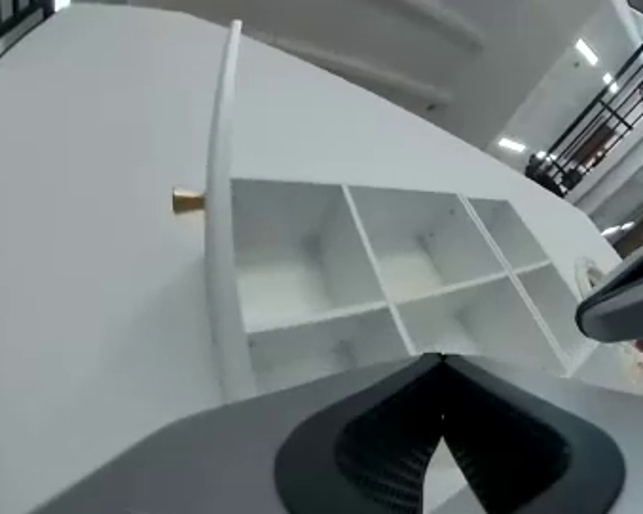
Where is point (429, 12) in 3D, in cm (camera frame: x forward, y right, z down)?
(325.9, 133.0, -376.7)

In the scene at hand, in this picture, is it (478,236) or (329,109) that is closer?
(478,236)

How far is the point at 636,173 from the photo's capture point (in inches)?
84.22

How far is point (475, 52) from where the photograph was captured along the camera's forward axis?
377.2 cm

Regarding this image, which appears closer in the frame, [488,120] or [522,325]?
[522,325]

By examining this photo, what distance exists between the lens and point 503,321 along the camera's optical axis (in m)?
0.676

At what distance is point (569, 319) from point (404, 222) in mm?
652

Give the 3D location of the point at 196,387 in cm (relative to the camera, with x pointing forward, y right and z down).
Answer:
(55.6, -24.8, 24.4)

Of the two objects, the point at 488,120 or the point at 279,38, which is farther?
the point at 488,120

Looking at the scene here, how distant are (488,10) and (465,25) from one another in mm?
484

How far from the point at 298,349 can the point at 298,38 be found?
14.867 ft

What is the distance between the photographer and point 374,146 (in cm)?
126.2

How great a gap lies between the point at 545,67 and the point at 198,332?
5852 mm

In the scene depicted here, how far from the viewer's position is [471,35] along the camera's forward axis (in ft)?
11.529

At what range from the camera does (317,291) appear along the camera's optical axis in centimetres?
76.1

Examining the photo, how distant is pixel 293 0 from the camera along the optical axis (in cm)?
320.8

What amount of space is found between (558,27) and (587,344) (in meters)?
5.494

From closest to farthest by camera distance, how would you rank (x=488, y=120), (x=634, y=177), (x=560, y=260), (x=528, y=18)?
(x=560, y=260) < (x=634, y=177) < (x=528, y=18) < (x=488, y=120)

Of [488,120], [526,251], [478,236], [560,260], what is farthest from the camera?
[488,120]

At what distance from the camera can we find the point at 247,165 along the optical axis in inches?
37.53

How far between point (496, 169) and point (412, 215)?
125.7cm

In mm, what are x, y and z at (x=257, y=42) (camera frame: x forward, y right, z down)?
(1587, -496, -1282)

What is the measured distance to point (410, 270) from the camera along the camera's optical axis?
88.8 cm
